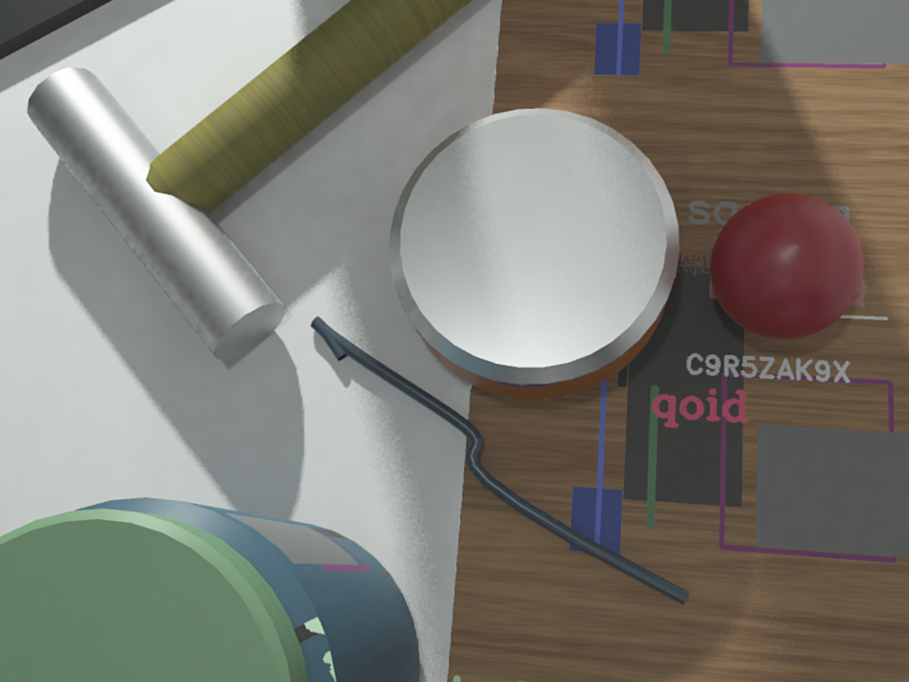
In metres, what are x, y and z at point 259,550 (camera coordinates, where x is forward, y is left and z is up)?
(0.193, 0.038, -0.041)

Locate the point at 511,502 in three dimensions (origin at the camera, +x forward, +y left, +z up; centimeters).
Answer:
(29.7, -1.7, -4.9)

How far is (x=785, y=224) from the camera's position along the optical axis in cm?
26.9

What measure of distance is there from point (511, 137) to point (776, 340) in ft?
0.340

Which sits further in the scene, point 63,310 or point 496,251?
point 63,310

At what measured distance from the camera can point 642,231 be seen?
0.279 meters

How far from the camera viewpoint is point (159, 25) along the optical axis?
354mm

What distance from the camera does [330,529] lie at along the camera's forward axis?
299mm

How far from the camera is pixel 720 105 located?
32.4cm

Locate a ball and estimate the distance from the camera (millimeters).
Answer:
(787,266), 267 millimeters

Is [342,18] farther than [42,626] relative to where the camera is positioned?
Yes

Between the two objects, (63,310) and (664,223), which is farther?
(63,310)

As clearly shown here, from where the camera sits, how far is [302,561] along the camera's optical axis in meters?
0.209

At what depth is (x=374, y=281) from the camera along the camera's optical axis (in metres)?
0.322

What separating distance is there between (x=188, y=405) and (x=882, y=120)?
0.799ft

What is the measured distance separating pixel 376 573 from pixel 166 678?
107mm

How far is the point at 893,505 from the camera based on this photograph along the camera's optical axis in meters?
0.289

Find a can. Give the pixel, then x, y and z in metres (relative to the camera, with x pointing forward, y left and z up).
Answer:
(534, 252), at (0.282, -0.023, 0.026)

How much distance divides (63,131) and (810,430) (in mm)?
256
